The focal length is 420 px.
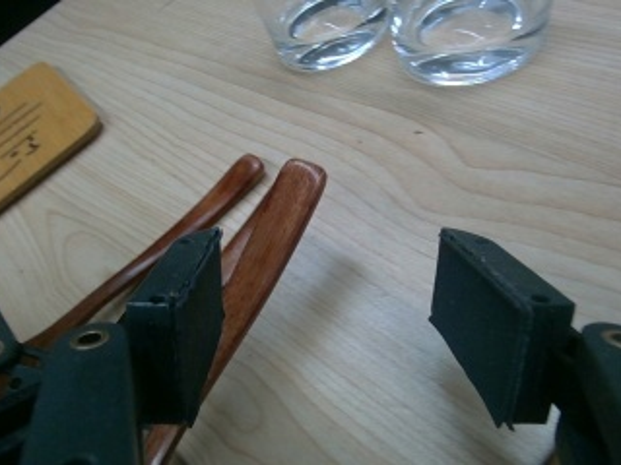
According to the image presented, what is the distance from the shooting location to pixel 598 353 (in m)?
0.063

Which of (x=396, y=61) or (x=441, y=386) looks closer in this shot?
(x=441, y=386)

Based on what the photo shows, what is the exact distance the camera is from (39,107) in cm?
28.0

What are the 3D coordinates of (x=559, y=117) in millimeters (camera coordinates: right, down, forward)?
(93, -43, 161)

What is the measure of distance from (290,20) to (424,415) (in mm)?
203

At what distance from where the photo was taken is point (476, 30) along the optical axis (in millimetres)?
183

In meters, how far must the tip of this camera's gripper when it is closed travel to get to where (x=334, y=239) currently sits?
0.048

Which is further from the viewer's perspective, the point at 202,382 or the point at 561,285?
the point at 561,285

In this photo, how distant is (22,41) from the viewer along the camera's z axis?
386 mm

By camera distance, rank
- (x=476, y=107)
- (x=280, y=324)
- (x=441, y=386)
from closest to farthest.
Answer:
(x=441, y=386), (x=280, y=324), (x=476, y=107)

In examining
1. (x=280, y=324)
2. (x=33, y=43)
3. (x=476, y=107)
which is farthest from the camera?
(x=33, y=43)

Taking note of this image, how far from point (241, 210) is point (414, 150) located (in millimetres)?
76

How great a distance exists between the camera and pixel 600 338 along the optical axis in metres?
0.066

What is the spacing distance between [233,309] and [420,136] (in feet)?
0.367

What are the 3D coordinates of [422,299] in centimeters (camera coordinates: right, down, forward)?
(3.6, 2.2, 13.8)

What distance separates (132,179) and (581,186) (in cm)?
19.8

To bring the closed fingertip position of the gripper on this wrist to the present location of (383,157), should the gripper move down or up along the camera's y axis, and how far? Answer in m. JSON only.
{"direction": "up", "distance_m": 0.037}

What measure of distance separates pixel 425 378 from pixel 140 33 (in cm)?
31.5

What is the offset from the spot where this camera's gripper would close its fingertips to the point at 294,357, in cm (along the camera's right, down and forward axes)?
(-1.0, 3.5, 2.6)

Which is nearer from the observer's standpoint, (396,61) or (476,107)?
(476,107)

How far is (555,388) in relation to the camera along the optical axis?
71mm

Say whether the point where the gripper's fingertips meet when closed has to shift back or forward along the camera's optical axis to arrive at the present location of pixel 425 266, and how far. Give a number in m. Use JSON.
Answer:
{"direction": "forward", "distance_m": 0.031}

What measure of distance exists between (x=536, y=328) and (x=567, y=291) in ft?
0.227

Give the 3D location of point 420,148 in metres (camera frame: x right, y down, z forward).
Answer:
(0.044, -0.034, 0.173)

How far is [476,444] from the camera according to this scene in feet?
0.367

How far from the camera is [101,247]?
7.70 inches

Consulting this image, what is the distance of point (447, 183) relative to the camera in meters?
0.159
